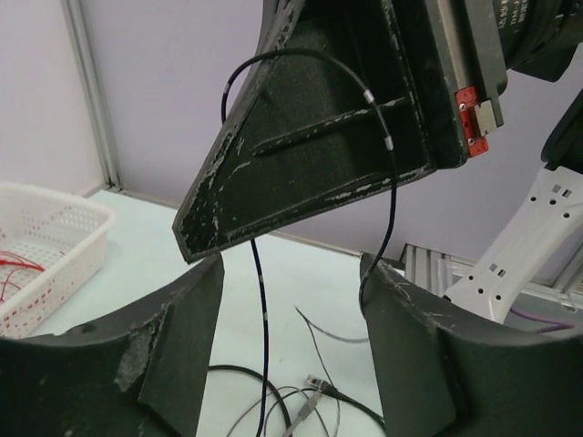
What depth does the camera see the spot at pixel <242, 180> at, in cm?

10.5 cm

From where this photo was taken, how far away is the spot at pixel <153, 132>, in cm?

79.0 cm

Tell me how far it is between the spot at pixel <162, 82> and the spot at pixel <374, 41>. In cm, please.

71.8 cm

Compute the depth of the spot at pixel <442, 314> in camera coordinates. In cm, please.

8.5 cm

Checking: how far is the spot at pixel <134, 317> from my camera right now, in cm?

8.4 cm

